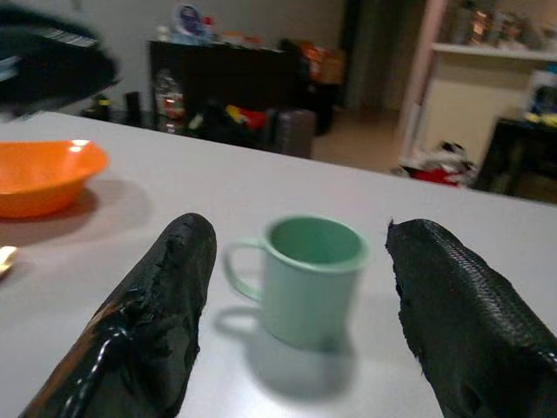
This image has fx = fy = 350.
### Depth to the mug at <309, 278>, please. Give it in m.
about 0.240 metres

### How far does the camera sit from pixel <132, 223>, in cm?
about 41.0 centimetres

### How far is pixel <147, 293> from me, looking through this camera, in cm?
about 6.2 centimetres

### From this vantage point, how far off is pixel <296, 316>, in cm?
about 25.7 centimetres

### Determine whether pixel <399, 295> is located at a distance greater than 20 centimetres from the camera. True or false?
false

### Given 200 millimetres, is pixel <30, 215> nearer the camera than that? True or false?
false

